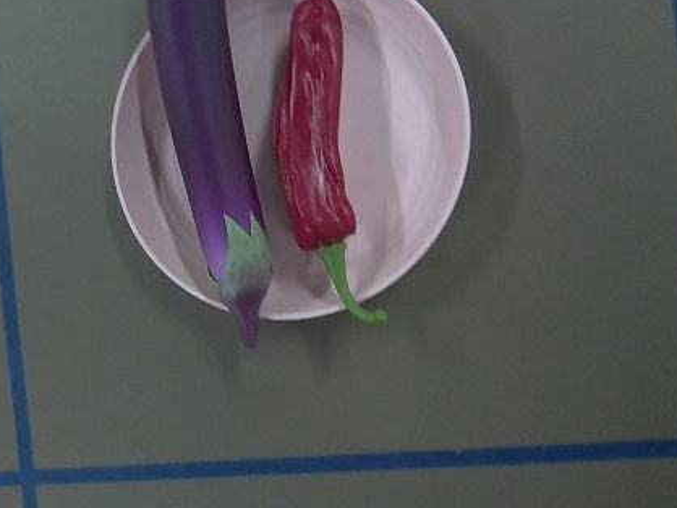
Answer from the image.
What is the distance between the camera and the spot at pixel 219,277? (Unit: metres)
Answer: 0.390 m.
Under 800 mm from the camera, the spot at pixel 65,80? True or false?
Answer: True.
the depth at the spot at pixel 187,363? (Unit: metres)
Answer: 0.446 m.
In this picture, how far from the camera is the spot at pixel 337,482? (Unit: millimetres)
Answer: 430 mm.
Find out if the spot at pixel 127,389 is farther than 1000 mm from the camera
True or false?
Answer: False.
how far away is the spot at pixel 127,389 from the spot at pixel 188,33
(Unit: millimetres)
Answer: 216 mm.
